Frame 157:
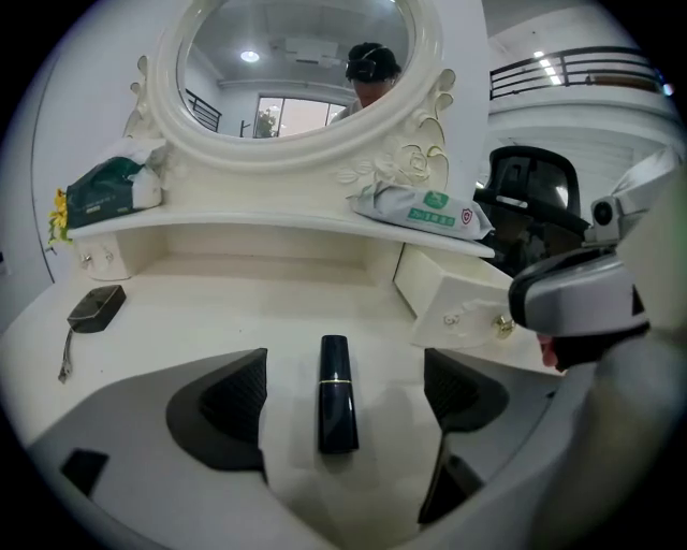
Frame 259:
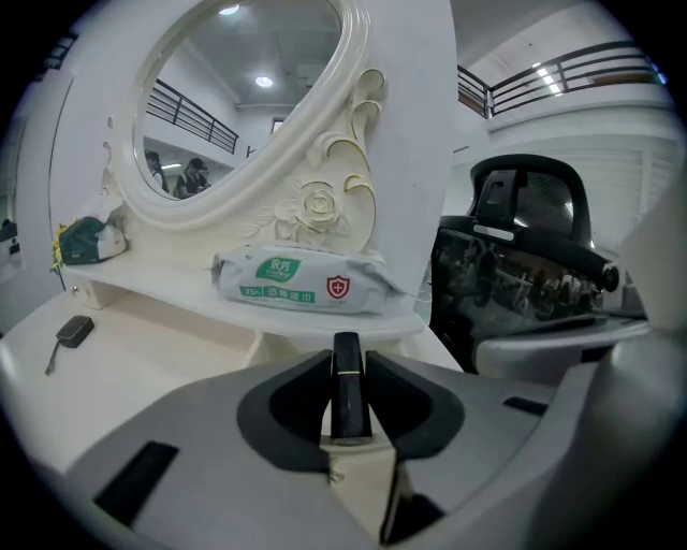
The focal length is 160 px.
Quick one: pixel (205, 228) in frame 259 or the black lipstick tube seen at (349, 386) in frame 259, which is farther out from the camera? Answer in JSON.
{"value": "pixel (205, 228) in frame 259"}
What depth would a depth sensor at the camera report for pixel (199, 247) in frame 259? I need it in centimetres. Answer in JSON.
{"value_cm": 21.2}
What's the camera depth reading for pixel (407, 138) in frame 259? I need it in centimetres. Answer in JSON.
{"value_cm": 22.6}
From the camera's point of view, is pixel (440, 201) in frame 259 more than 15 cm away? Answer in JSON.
{"value": true}
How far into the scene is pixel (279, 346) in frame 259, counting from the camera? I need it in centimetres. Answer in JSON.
{"value_cm": 16.2}
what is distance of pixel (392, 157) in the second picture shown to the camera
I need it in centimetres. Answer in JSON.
{"value_cm": 23.7}
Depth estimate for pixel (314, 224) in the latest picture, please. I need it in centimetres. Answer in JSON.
{"value_cm": 20.9}
